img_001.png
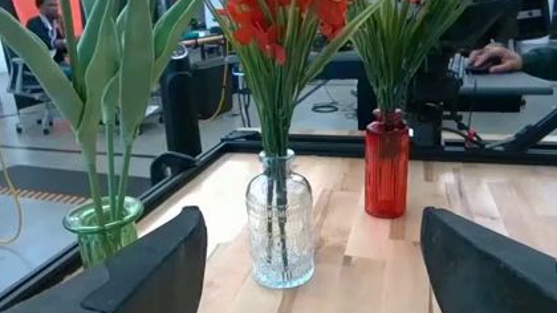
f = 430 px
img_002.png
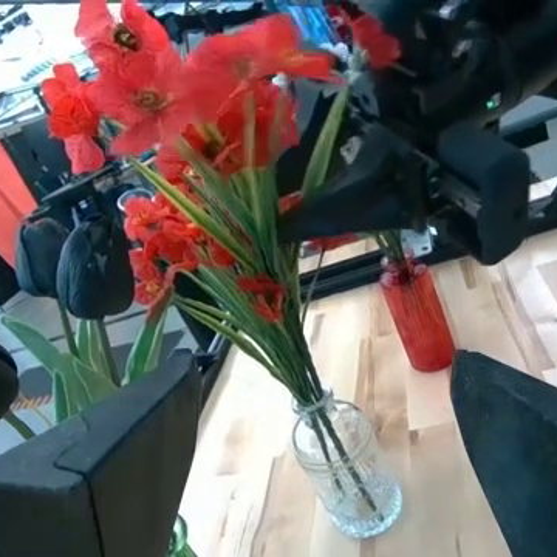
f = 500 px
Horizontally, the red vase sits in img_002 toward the right.
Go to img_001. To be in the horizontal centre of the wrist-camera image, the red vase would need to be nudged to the left.
